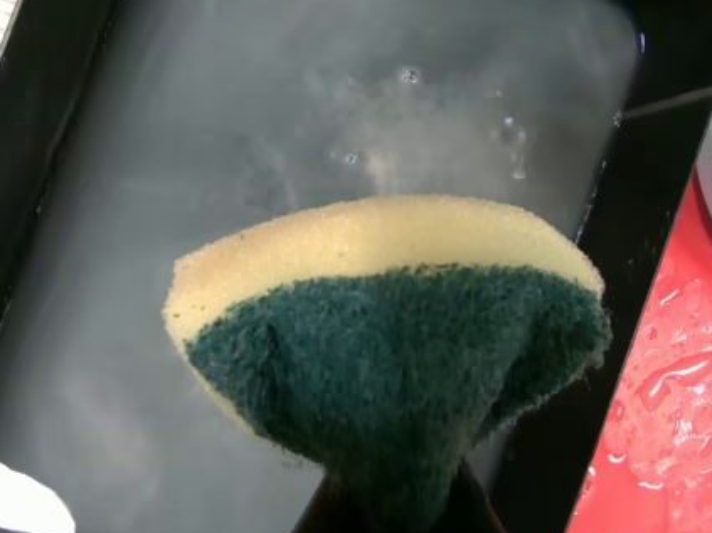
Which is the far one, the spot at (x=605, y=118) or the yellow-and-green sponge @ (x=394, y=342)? the spot at (x=605, y=118)
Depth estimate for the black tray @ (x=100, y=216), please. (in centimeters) approx. 17.1 cm
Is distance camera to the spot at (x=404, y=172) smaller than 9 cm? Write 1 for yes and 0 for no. 0
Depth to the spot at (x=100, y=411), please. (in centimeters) approx. 17.6 cm
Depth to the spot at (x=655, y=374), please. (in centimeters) approx. 21.7 cm
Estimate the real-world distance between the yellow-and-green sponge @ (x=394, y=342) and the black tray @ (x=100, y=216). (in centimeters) approx. 13.5 cm
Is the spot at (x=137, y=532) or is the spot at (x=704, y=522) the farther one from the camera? the spot at (x=704, y=522)
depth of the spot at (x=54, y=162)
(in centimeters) approx. 16.7 cm
